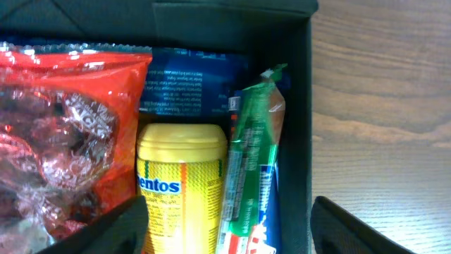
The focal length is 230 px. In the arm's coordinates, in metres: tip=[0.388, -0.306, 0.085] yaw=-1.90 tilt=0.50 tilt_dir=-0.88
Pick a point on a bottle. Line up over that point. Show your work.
Bottle: pixel (182, 149)
Going straight down, the gripper lands at: (207, 183)
Gap right in the picture ≈ -0.014 m
Gap up in the picture ≈ 0.020 m
Picture right, in the arm's axes = (cos(yaw), sin(yaw)) = (cos(-1.90), sin(-1.90)) = (-0.323, -0.946)
Picture up, in the arm's axes = (-sin(yaw), cos(yaw)) = (0.946, -0.323)
Move = gap right * picture right + gap up * picture up = -0.014 * (-0.323, -0.946) + 0.020 * (0.946, -0.323) = (0.023, 0.007) m
Goal = tip + move = (0.388, -0.306) + (0.023, 0.007) = (0.411, -0.299) m
Distance to move = sqrt(0.023^2 + 0.007^2) = 0.024 m
Lined up already (within 0.02 m)? 0.024 >= 0.02, so no
